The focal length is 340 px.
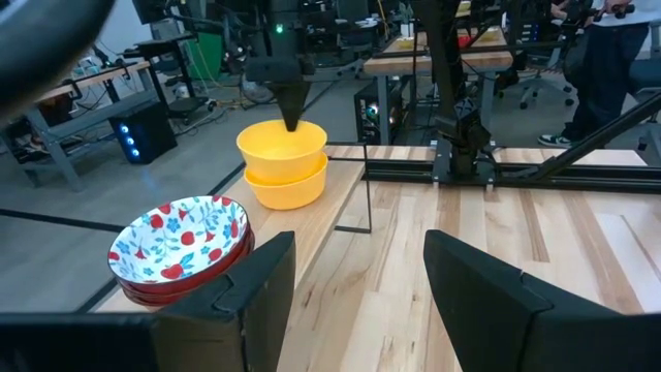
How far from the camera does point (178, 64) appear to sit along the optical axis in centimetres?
394.1

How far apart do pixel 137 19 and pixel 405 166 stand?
13.762 feet

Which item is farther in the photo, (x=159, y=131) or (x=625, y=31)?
(x=159, y=131)

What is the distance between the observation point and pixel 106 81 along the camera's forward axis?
3366mm

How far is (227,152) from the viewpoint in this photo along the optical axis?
3208mm

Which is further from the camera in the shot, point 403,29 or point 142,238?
point 403,29

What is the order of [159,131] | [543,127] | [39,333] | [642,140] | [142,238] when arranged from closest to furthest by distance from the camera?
[39,333] < [142,238] < [642,140] < [543,127] < [159,131]

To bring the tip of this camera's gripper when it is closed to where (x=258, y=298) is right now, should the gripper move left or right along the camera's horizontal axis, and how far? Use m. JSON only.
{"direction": "left", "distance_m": 0.025}

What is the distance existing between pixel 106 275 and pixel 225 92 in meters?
3.476

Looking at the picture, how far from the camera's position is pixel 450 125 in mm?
643

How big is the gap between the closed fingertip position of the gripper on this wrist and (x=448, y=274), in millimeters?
29

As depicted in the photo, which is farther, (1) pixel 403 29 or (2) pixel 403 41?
(1) pixel 403 29

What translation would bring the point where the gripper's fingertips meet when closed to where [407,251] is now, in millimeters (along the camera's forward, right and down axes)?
(461, 117, 87)

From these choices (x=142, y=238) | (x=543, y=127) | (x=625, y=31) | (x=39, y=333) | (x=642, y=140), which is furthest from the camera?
(x=543, y=127)

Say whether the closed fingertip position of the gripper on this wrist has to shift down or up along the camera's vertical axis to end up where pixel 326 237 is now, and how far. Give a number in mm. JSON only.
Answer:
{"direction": "down", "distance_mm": 40}

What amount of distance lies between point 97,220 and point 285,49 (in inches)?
104.18

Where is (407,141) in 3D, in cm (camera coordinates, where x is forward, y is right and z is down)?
(264.0, 59.0, -37.9)

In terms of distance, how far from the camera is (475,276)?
0.076 m

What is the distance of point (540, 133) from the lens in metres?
2.700

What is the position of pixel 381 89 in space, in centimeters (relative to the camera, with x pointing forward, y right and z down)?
(207.1, 30.3, -61.8)

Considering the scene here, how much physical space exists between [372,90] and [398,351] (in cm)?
250.0

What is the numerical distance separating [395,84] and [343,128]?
70.6 centimetres

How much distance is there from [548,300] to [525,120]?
3397mm

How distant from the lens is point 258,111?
4.211m

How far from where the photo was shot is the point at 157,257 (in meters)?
0.327

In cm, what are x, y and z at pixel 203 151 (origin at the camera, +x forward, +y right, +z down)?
(330.8, -127.5, -37.4)

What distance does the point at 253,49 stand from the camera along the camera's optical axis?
0.433m
